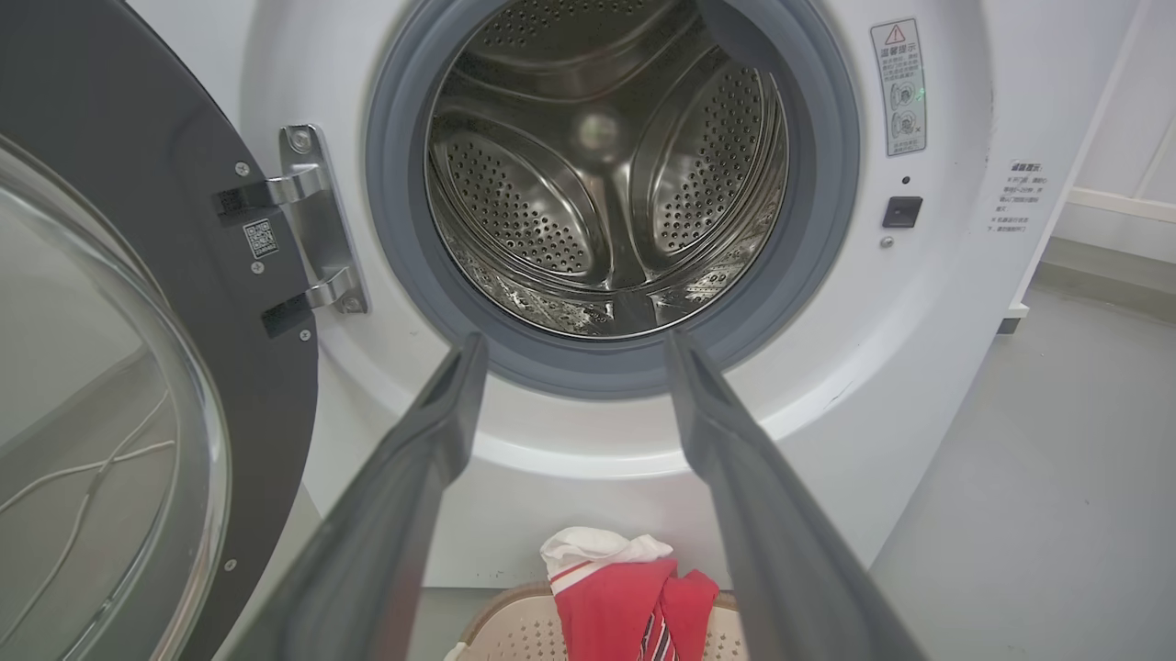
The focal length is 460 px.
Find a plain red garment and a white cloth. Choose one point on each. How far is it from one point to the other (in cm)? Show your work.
Plain red garment: at (635, 611), depth ≈ 39.6 cm
White cloth: at (582, 549), depth ≈ 42.7 cm
Difference across the image ≈ 6.2 cm
Depth difference = 42.7 − 39.6 = 3.1 cm
Total distance = √(difference across the image² + depth difference²) = √(6.2² + 3.1²) = 6.9 cm
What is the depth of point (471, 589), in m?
0.564
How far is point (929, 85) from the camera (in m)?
0.273
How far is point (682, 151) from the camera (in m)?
0.669
